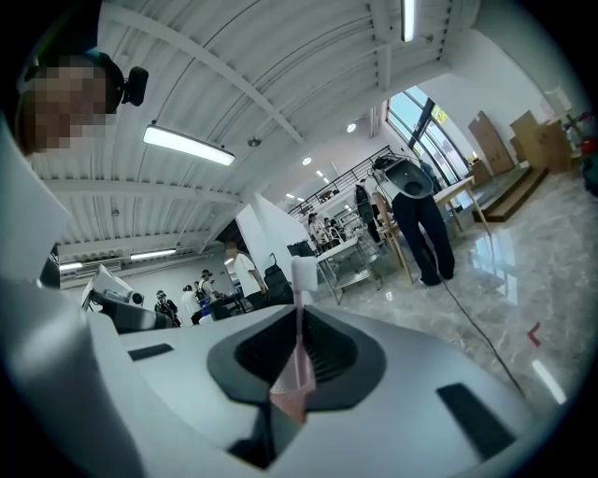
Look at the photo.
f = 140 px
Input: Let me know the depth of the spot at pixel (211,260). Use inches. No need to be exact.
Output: Around 144 in.
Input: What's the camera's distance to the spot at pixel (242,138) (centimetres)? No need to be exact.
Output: Around 165 cm.
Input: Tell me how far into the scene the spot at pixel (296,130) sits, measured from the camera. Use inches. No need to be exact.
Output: Around 77 in.
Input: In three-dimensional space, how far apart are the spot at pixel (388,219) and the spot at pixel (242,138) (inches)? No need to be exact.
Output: Around 85 in.
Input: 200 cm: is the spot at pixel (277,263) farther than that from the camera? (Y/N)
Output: Y.
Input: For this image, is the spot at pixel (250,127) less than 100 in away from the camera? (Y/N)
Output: Y.
